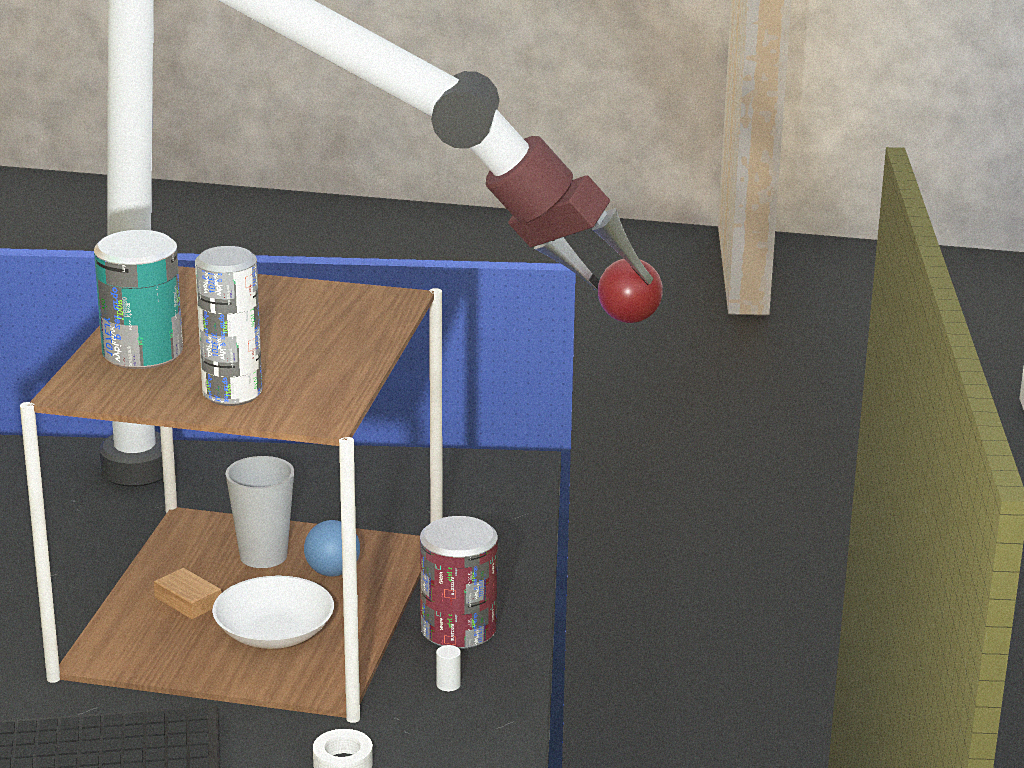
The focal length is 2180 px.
As seen in the photo, which lies farther from the camera: point <535, 321> or the block at <186, 593>?
A. the block at <186, 593>
B. point <535, 321>
Answer:
B.
As seen in the photo, which lies farther from the camera: the ball at <326, 548> or point <261, 428>?
A. the ball at <326, 548>
B. point <261, 428>
Answer:
A.
Tell me the distance from the camera to the can at <138, 299>.
A. 2.6 feet
B. 4.1 feet
C. 6.4 feet
D. 10.0 feet
Answer:
C.
